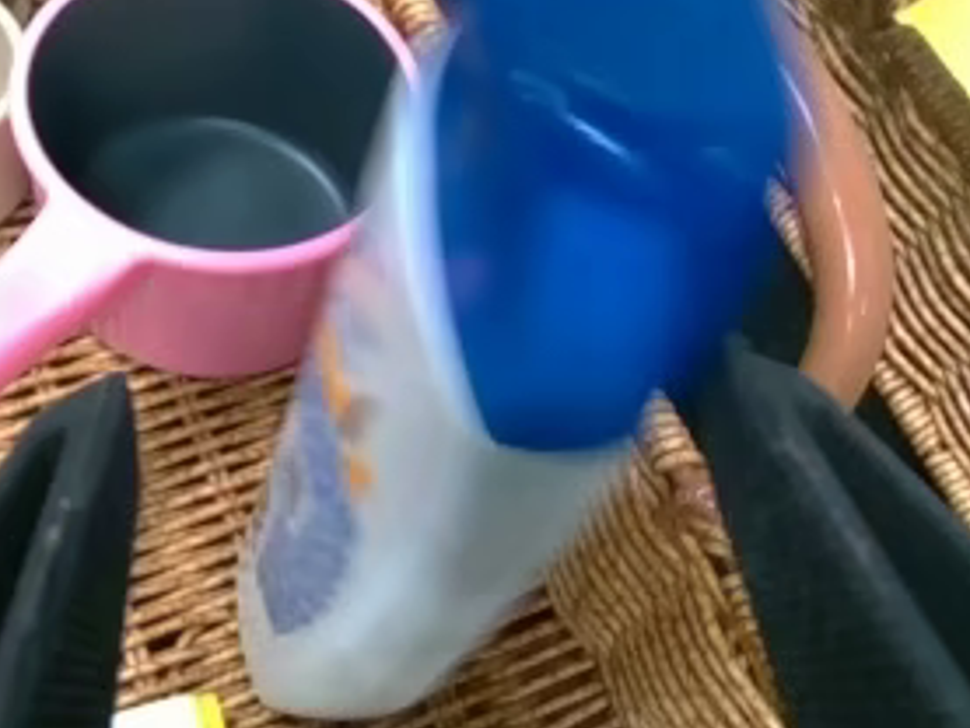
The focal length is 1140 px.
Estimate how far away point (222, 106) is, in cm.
28.8
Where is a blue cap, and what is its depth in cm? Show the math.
Position in the image: (611, 92)
Opposite edges: (439, 148), (786, 148)
Size in the image = 786 − 439 = 347 px
Real size ≈ 2.9 cm
Depth = focal length × real size / size in the image = 1140 × 2.9 / 347 = 9.5 cm
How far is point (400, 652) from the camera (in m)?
0.169
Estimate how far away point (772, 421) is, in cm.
10.7
